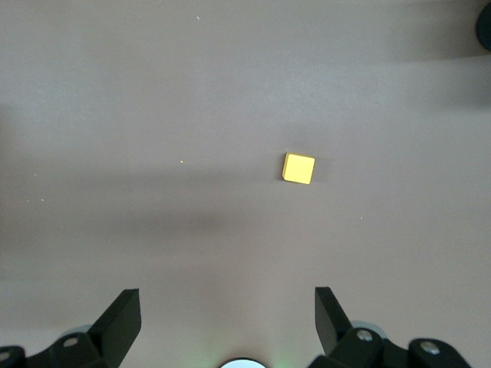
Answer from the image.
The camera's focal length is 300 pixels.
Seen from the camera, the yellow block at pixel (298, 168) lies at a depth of 0.559 meters.
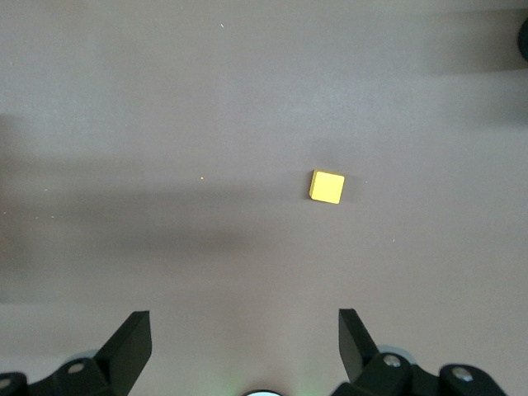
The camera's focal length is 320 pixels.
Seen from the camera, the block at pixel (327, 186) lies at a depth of 0.562 meters.
